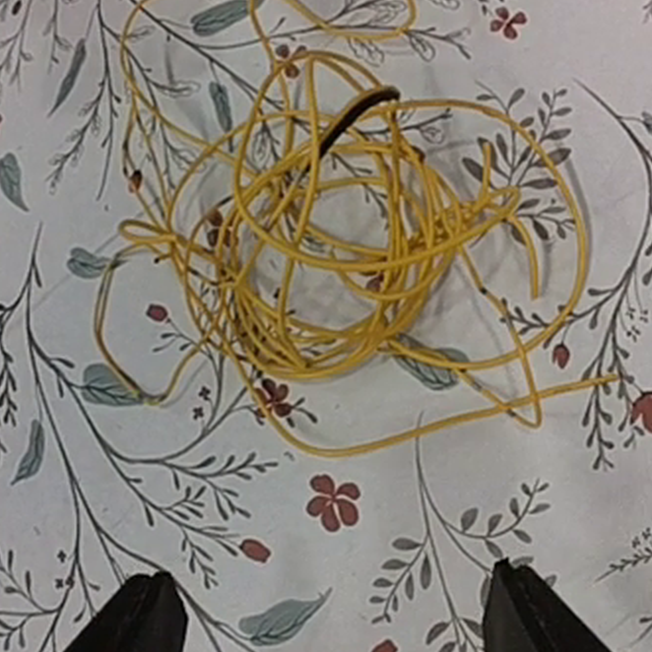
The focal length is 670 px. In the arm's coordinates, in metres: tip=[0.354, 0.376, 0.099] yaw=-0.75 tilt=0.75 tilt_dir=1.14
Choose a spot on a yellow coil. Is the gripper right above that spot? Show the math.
Yellow coil: at (432, 225)
Where the gripper would land: (420, 525)
Offset right in the image ~ 0.009 m
Offset up in the image ~ 0.085 m
Image right, in the arm's axes = (cos(yaw), sin(yaw)) = (cos(-0.75), sin(-0.75)) = (0.732, -0.682)
Image up, in the arm's axes = (-sin(yaw), cos(yaw)) = (0.682, 0.732)
Move = offset right * image right + offset up * image up = 0.009 * (0.732, -0.682) + 0.085 * (0.682, 0.732) = (0.065, 0.056) m
New position = tip + move = (0.354, 0.376) + (0.065, 0.056) = (0.419, 0.432) m
Distance to move = sqrt(0.065**2 + 0.056**2) = 0.086 m
Lined up (within 0.02 m)? 0.086 >= 0.02, so no
